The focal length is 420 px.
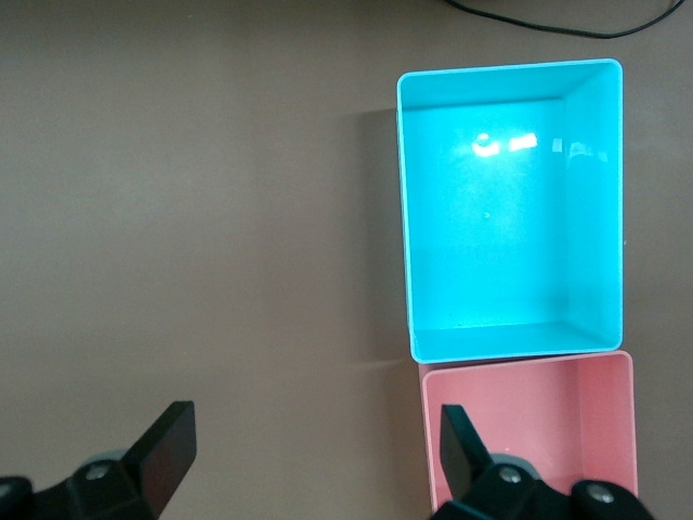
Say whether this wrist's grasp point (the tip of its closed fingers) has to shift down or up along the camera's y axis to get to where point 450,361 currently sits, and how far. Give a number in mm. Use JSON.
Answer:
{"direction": "down", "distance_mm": 53}

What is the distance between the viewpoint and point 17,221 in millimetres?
564

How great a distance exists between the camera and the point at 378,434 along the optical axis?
1.913ft

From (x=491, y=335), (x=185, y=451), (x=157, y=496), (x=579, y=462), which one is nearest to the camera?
(x=157, y=496)

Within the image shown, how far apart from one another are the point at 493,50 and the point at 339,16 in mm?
203

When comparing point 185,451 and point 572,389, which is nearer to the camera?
point 185,451

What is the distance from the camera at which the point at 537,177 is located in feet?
1.806

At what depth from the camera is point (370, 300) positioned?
56.7 cm

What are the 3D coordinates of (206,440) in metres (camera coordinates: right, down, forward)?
(-0.202, 0.252, 0.587)

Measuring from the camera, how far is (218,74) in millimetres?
543

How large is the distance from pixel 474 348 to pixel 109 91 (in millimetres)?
572

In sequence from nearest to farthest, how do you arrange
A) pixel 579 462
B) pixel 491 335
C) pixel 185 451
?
pixel 185 451, pixel 491 335, pixel 579 462

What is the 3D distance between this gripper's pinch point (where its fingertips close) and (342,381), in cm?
42.6

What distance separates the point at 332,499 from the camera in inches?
23.34

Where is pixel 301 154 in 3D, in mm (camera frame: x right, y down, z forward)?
(-63, -141, 551)

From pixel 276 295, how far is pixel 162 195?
0.202 metres

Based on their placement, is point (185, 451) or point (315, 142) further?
point (315, 142)

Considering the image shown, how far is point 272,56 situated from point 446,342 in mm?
429

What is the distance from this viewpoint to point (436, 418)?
1.883 ft

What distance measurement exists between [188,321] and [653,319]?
0.632 m

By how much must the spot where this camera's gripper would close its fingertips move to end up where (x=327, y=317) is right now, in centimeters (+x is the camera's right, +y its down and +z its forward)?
(-1.9, 1.6, 40.6)

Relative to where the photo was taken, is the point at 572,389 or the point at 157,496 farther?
the point at 572,389

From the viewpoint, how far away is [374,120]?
54.6 centimetres

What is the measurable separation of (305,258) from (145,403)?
0.306 m

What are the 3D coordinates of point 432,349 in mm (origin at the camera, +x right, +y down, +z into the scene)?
(100, 106, 505)

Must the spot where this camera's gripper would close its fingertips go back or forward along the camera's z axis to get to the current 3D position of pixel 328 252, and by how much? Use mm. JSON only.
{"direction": "forward", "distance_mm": 398}

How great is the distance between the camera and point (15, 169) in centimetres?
55.8
